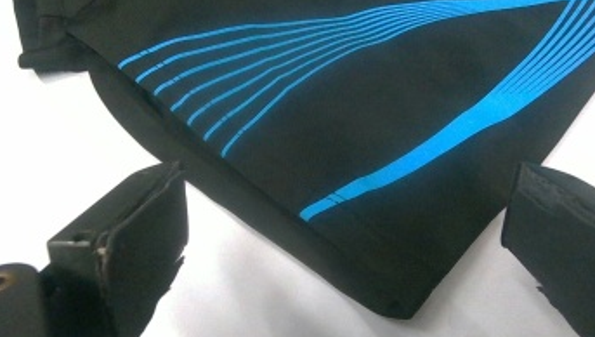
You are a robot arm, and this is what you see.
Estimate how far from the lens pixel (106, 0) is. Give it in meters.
Its depth is about 0.178 m.
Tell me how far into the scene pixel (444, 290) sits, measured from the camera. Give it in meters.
It's roughly 0.122 m from the lens.
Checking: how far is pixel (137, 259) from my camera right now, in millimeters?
70 mm, roughly.
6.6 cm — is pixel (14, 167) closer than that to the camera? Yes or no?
No.
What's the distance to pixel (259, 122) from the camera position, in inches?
About 6.1 in from the camera.
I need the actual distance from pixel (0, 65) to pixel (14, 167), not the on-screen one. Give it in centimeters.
They're about 6.8 cm apart.
